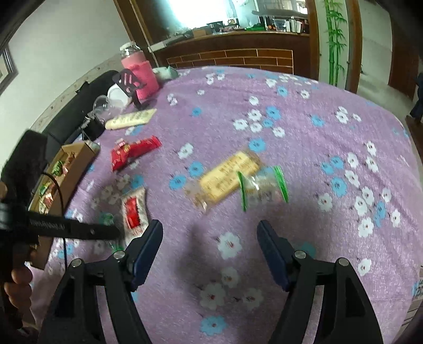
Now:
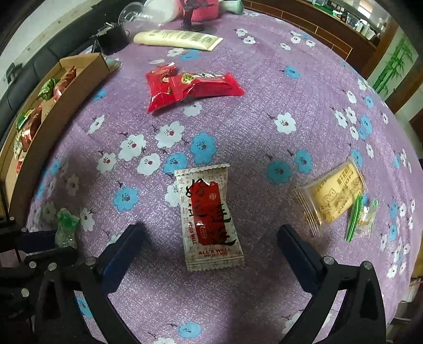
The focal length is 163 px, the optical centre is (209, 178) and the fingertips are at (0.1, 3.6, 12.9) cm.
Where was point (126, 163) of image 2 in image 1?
[104, 201]
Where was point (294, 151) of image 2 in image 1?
[189, 165]
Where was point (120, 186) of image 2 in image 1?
[101, 212]
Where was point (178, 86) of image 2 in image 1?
[123, 155]
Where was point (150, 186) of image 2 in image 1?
[114, 208]
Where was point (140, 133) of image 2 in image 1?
[110, 185]
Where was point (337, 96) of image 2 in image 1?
[240, 107]
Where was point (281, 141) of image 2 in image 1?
[180, 163]
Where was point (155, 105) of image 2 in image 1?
[115, 168]
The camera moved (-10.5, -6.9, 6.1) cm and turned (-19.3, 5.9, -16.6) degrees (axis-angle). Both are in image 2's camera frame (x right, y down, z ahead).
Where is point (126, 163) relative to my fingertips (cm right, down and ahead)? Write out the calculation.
Match in image 1: (104, 201)
Lens distortion: significant, but it mostly cancels in the depth
With the camera's turn undone = (104, 201) rotated by (19.3, -5.9, 16.6) degrees = (79, 108)
Disparity in y = 108 - 163 = -55 px
Pixels from centre = 108 - 178 = -70 px
Depth = (focal length * move down - pixels from centre * move ahead) / disparity = (163 * (-6.9) - (-70) * 6.1) / (-55) = (-1124.7 - (-427)) / (-55) = -697.7 / (-55) = 12.7 cm
Right of the camera ~ -7.2 cm
Down from the camera ~ -1.2 cm
From the fingertips = (right, down, depth) - fingertips = (-7.2, -1.2, 12.7) - (0.1, 3.6, 12.9) = (-7.3, -4.8, -0.2) cm
Between the fingers? no
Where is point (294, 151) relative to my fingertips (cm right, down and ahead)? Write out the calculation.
Match in image 1: (189, 165)
Lens distortion: too large to triangulate
Depth by eye ~ 12.6 cm
Right of the camera ~ 7.4 cm
Down from the camera ~ -2.3 cm
From the fingertips = (right, down, depth) - fingertips = (7.4, -2.3, 12.6) - (0.1, 3.6, 12.9) = (7.3, -5.9, -0.3) cm
Between the fingers? no
